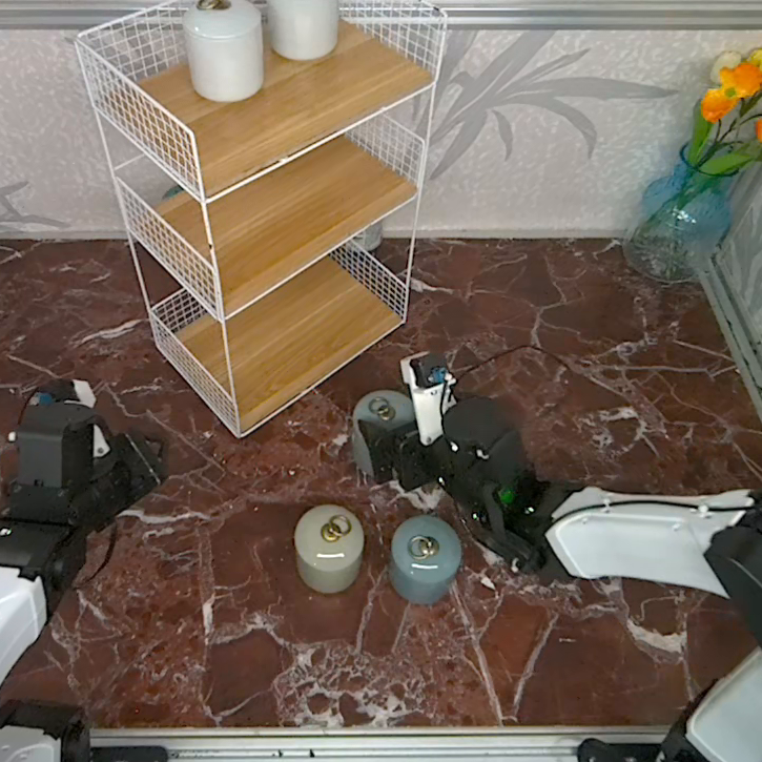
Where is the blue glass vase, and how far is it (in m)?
(682, 224), 1.111 m
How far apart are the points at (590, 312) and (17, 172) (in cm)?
88.7
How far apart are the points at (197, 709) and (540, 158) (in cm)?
87.4
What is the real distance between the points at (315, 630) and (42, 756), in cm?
32.1
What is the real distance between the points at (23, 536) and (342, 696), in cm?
40.1
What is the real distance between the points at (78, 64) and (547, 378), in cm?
76.5
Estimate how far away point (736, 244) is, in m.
1.239
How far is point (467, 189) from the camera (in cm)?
121.9
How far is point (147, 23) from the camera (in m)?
0.777
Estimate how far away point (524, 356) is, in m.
1.092
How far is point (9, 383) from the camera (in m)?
1.064
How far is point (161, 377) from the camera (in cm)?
106.0
